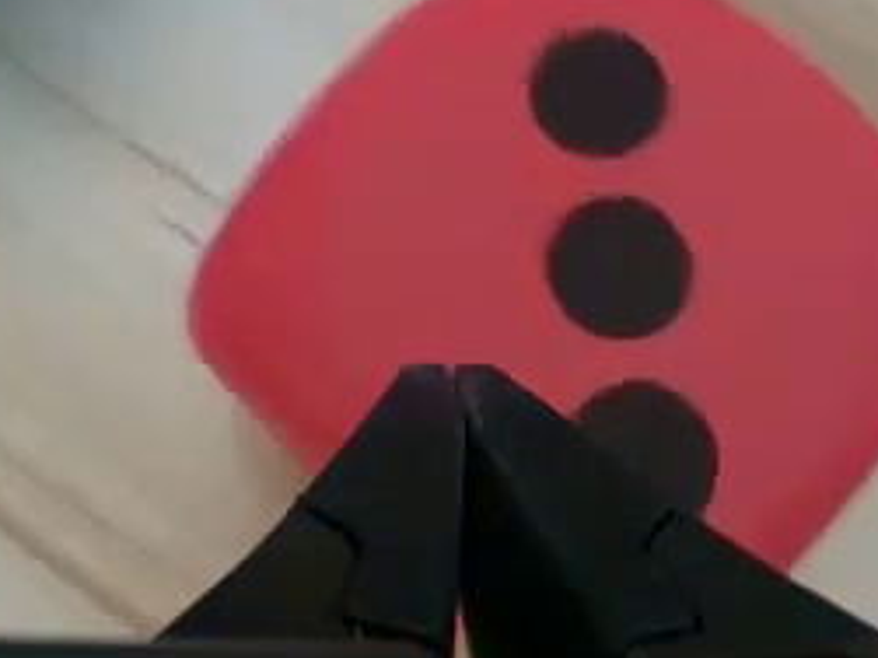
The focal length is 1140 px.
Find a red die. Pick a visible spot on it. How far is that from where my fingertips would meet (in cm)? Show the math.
Where the fingertips would meet: pixel (454, 408), depth ≈ 10.9 cm
Red die: pixel (578, 197), depth ≈ 13.3 cm
Ahead = object depth - fingertip depth = 13.3 - 10.9 = 2.4 cm
Right of the fingertips ≈ 1.7 cm
Down from the fingertips ≈ -2.1 cm
Straight-line distance = √(ahead² + right² + down²) = √(2.4² + 1.7² + (-2.1)²) = 3.6 cm
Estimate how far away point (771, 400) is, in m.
0.13
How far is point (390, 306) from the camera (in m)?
0.13
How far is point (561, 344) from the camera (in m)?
0.13
